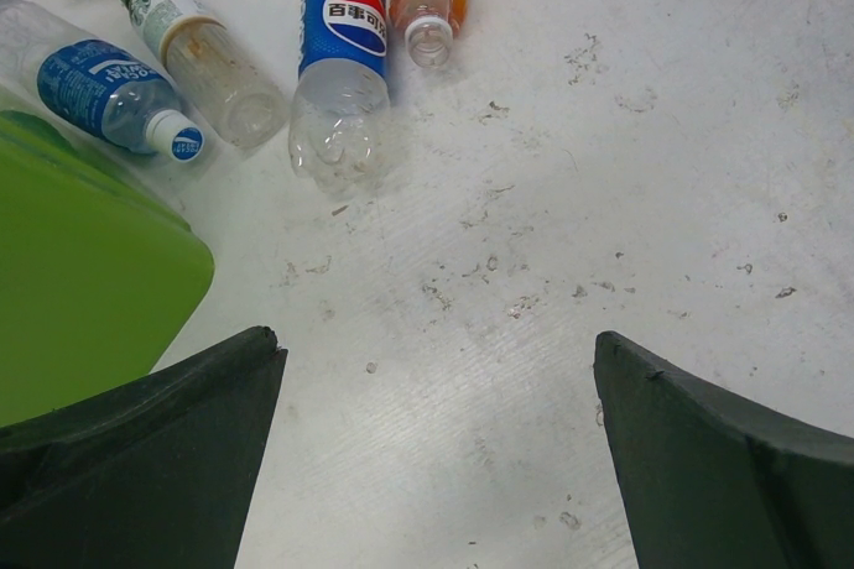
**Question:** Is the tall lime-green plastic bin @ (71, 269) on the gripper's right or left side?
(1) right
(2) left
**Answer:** 2

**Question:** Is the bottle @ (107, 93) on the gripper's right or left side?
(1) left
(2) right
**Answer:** 1

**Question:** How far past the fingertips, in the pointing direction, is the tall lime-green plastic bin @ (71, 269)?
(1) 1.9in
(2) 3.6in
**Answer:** 2

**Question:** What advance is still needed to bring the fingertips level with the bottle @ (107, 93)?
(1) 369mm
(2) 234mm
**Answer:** 2

